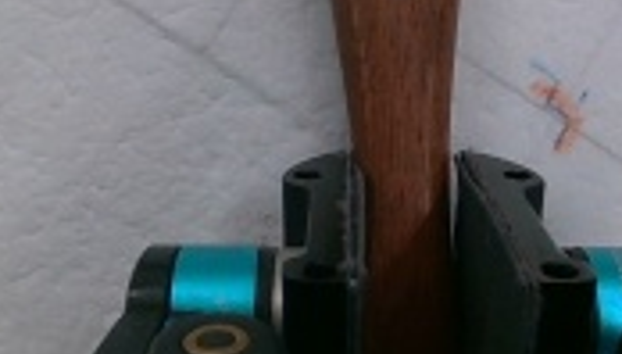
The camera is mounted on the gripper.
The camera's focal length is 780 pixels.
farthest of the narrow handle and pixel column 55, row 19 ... pixel column 55, row 19
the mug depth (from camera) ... not found
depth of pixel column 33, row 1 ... 11.5 cm
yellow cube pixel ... no yellow cube in view
